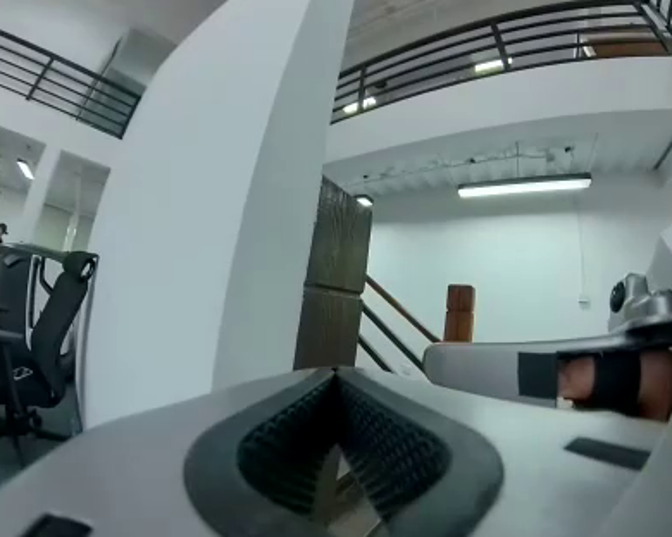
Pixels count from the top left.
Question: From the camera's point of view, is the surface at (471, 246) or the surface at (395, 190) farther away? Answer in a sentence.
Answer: Between the surface at (395, 190) and the surface at (471, 246), the greater distance from the camera belongs to the surface at (395, 190).

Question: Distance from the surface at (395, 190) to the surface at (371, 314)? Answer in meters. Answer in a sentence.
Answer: Going straight from the surface at (371, 314) to the surface at (395, 190) covers 1.75 m.

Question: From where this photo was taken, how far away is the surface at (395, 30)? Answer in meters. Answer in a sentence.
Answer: The distance from the camera to the surface at (395, 30) comes out to 3.31 m.

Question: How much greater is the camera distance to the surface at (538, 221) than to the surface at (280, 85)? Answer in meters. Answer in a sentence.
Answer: Relative to the camera, the surface at (538, 221) is deeper than the surface at (280, 85) by 1.89 m.

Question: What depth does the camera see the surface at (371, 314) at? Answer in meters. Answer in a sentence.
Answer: By my estimate, the surface at (371, 314) is 1.91 m from the camera.

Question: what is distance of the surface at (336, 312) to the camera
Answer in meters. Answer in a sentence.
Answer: The distance from the camera to the surface at (336, 312) is 0.36 m.

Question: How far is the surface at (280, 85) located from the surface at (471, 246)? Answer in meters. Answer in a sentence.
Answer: The actual distance between the surface at (280, 85) and the surface at (471, 246) is close to 2.73 m.

